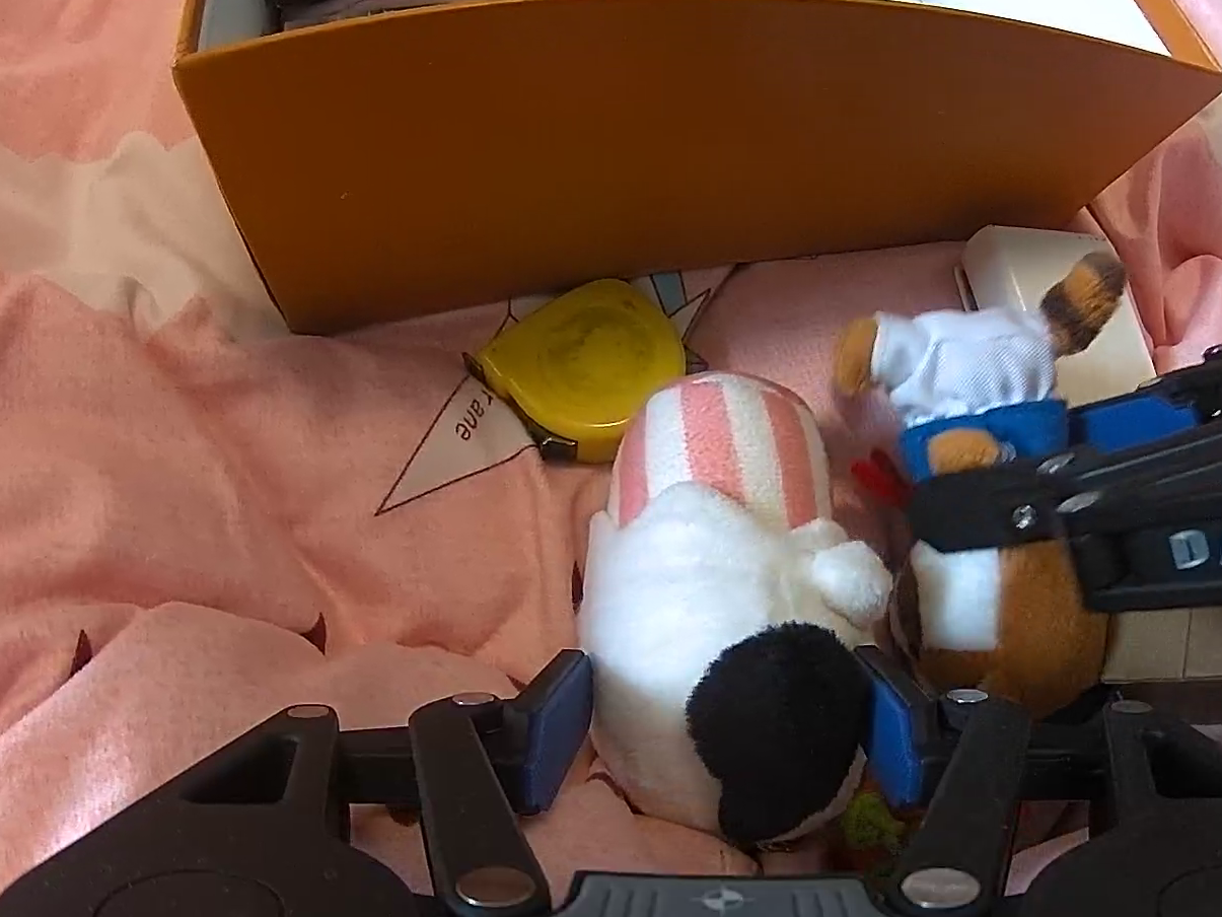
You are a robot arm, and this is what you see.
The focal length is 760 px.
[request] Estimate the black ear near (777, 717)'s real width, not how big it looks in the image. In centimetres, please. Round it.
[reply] Around 3cm, I'd say.
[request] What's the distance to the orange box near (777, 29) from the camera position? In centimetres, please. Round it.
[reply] The camera is 14cm from the orange box near (777, 29).
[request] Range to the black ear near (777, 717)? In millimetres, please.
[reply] 123mm from the camera.
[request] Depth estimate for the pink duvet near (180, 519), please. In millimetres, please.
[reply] Its depth is about 133mm.
